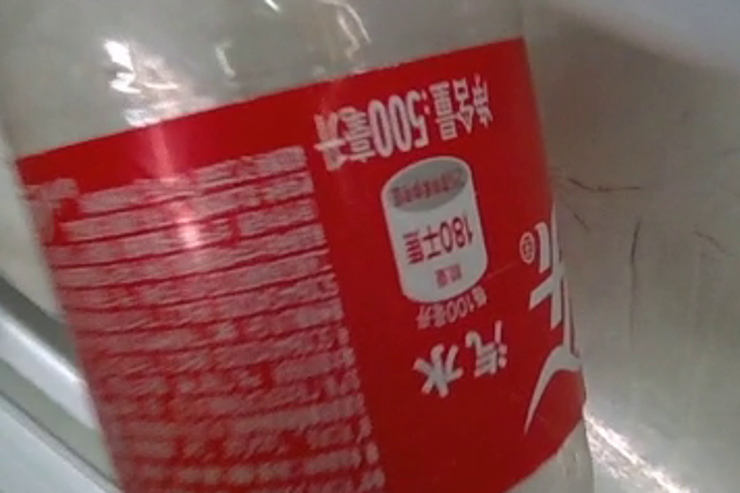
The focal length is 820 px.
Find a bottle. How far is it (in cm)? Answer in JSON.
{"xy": [262, 92], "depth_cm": 7.0}
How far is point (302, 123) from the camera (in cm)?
7.0
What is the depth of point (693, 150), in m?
0.116
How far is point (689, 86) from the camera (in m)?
0.113
